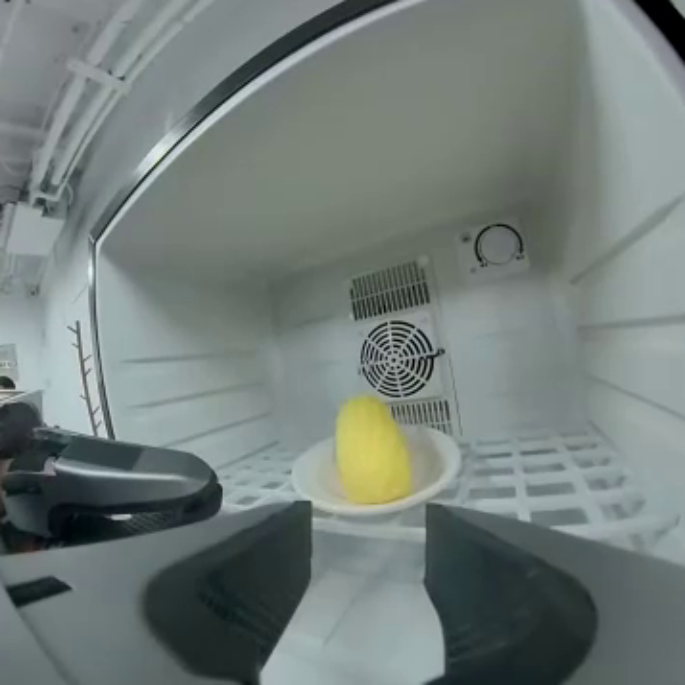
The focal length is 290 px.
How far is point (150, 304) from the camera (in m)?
0.238
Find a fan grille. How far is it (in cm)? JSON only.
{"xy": [396, 355], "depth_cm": 30.9}
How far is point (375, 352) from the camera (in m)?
0.319
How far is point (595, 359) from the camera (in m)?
0.186
